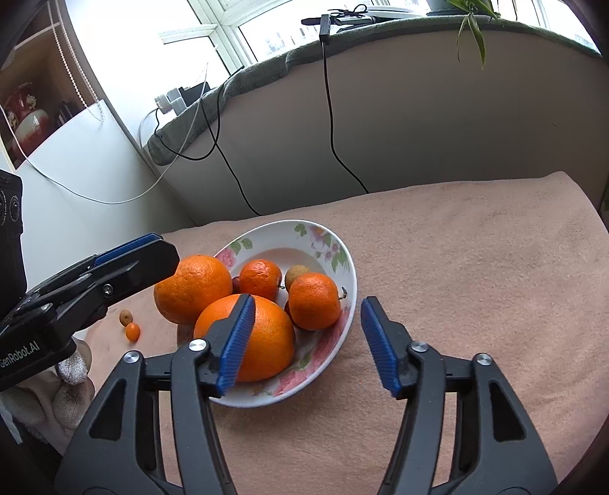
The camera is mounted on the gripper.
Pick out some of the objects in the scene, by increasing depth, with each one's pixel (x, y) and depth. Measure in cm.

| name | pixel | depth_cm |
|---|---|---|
| large orange fruit | [314, 303] | 12.9 |
| large orange fruit | [270, 350] | 12.9 |
| large orange fruit | [198, 281] | 16.4 |
| large orange fruit | [261, 278] | 18.1 |
| white floral plate | [287, 243] | 22.9 |
| white power adapter | [173, 99] | 39.5 |

